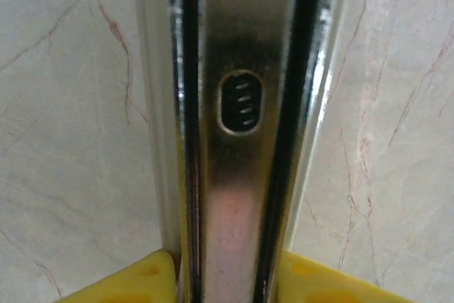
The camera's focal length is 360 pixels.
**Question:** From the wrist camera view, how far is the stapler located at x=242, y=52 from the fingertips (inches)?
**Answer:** approximately 2.5in

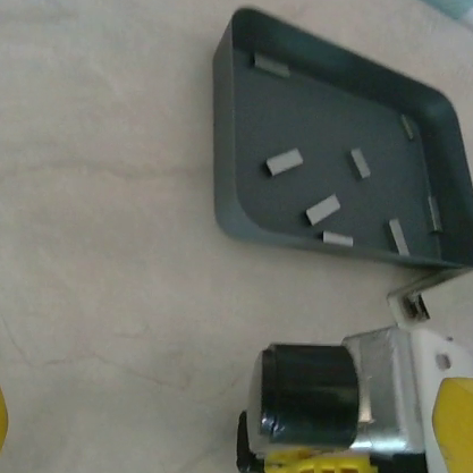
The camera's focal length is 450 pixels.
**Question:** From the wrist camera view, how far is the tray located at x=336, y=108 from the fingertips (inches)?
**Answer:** approximately 14.9in

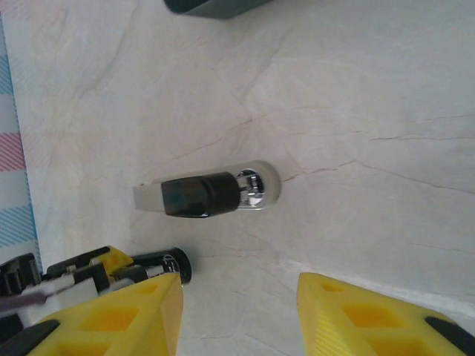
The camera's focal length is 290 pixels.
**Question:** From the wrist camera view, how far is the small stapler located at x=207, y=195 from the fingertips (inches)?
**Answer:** approximately 3.5in

